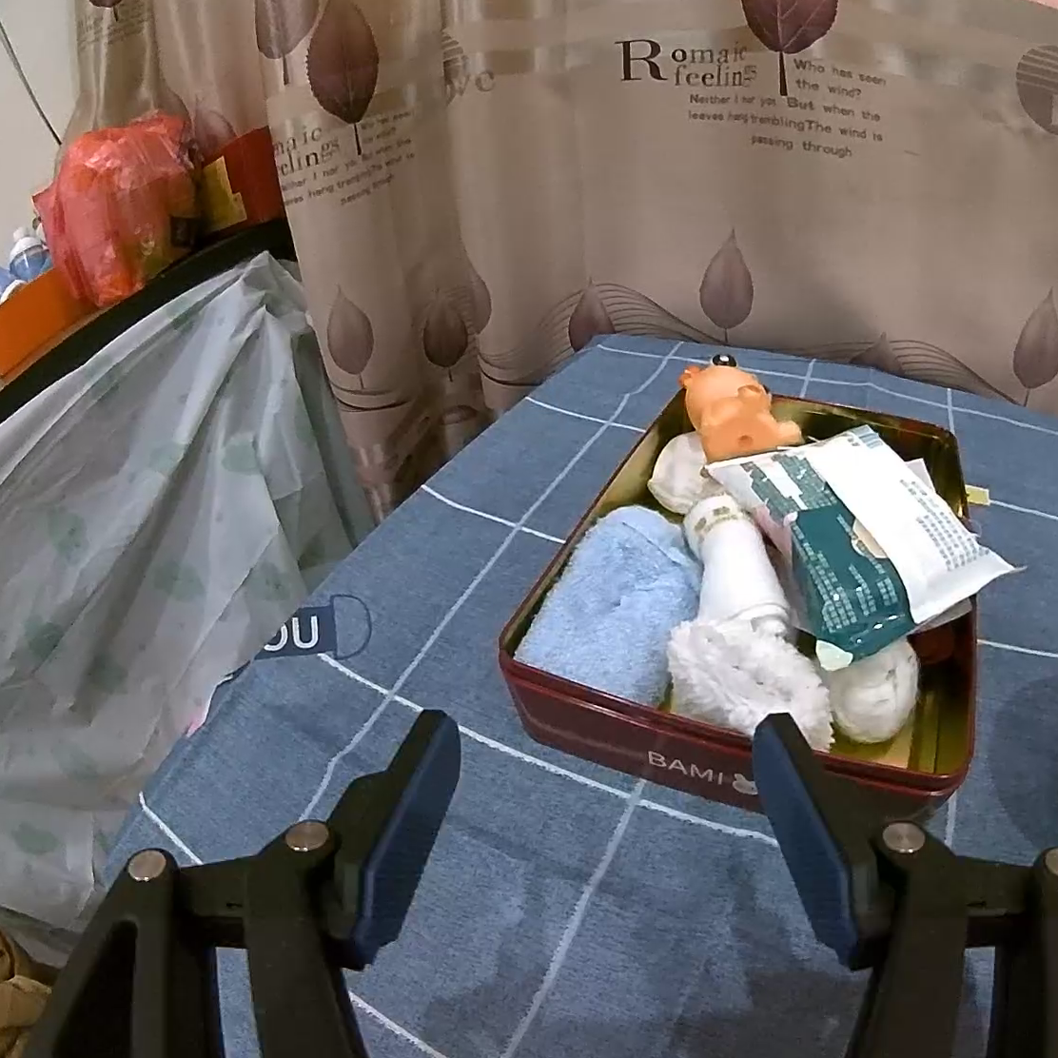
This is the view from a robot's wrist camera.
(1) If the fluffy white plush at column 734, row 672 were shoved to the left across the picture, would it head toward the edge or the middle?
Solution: the middle
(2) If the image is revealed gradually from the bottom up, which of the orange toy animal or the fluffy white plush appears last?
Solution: the orange toy animal
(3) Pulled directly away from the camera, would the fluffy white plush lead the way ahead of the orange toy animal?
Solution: no
